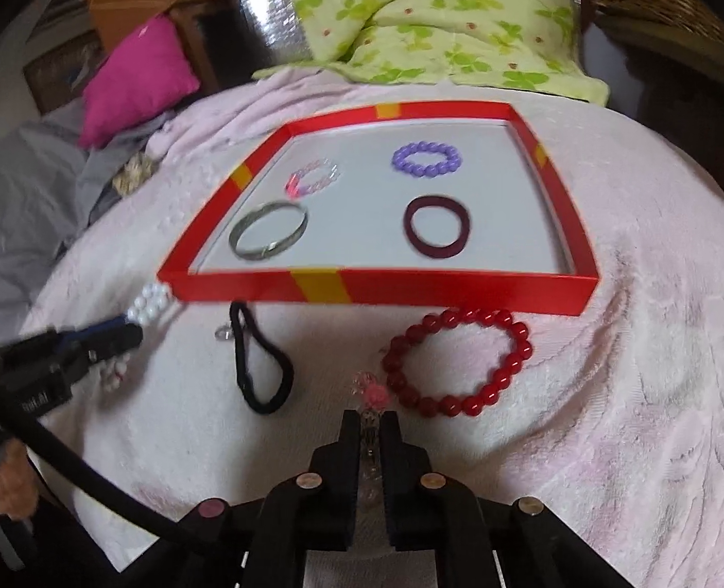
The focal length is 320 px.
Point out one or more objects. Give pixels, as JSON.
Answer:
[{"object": "clear bead bracelet", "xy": [372, 394]}, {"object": "red bead bracelet", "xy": [458, 360]}, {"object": "black hair tie", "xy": [260, 366]}]

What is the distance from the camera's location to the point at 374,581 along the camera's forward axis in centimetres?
8.4

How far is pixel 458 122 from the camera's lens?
30.0cm

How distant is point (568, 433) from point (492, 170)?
20.4 cm

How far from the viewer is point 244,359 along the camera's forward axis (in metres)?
0.16

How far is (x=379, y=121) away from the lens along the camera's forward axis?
325 millimetres

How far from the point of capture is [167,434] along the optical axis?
144 millimetres

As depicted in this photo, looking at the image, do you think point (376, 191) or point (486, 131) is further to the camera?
point (486, 131)

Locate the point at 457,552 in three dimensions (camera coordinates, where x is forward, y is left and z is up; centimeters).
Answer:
(4.5, -1.9, -5.1)

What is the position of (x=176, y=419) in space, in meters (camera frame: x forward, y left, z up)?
(0.149, 0.108, -0.068)

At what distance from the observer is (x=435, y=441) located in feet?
0.38

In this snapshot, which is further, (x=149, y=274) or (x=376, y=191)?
(x=149, y=274)

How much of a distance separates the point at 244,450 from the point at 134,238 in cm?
33.4

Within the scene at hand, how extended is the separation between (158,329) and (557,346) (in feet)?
0.84

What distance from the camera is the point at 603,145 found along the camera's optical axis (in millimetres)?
269

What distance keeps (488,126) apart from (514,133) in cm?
3.1

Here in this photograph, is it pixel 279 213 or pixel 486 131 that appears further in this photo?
pixel 486 131

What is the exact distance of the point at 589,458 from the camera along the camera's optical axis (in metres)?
0.09
